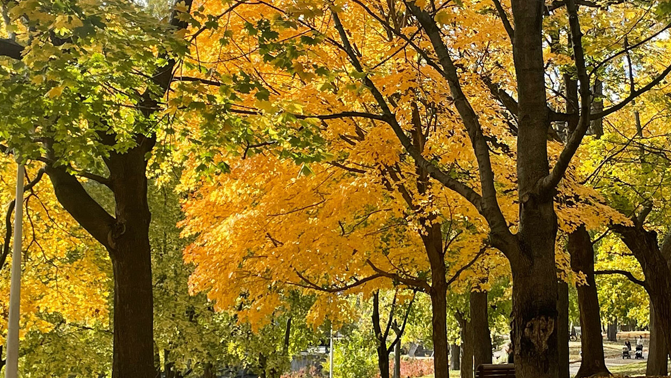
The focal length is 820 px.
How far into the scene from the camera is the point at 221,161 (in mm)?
11731

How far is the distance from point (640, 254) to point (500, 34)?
8358 millimetres

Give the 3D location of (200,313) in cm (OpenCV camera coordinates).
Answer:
(-474, 439, 2932)

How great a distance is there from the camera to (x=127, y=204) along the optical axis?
46.0ft

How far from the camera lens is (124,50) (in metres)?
8.94

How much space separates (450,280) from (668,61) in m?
6.29

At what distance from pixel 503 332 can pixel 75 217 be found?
36942 millimetres

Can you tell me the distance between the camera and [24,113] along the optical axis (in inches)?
390

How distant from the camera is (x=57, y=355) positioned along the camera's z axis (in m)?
27.0

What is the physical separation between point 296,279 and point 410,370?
1369 inches

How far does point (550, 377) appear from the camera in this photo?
7.24 m

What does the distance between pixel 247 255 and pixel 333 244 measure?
5.49ft

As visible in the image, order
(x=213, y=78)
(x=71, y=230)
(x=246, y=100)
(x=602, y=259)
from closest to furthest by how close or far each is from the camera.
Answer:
(x=213, y=78), (x=246, y=100), (x=71, y=230), (x=602, y=259)

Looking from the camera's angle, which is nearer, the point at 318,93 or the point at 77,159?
the point at 77,159

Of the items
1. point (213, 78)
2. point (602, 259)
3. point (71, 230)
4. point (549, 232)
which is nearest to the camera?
point (549, 232)

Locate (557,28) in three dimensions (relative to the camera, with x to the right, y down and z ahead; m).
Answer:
(2.59, -1.87, 9.32)

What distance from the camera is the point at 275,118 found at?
438 inches

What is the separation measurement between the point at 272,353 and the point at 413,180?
62.4 feet

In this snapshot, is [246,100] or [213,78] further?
[246,100]

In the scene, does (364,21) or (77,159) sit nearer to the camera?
(77,159)

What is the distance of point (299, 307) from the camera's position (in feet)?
104

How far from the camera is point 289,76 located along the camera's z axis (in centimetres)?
1390

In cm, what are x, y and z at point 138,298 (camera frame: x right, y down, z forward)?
(-325, 181, 1382)
